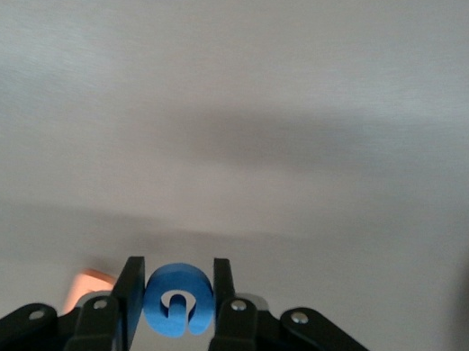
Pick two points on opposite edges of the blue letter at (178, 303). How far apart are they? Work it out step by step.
Physical span ≈ 3.1 cm
Endpoints: (178, 263), (178, 337)
Span in the image = 337 - 263 = 74 px
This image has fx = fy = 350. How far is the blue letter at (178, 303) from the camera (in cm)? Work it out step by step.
Distance from the camera = focal length · physical span / span in the image = 350 · 3.1 / 74 = 14.7 cm
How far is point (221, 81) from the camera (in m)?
0.19
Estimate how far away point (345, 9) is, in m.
0.19
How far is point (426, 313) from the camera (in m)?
0.22
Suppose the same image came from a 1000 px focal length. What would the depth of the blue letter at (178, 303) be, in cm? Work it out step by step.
Distance from the camera = focal length · physical span / span in the image = 1000 · 3.1 / 74 = 41.9 cm
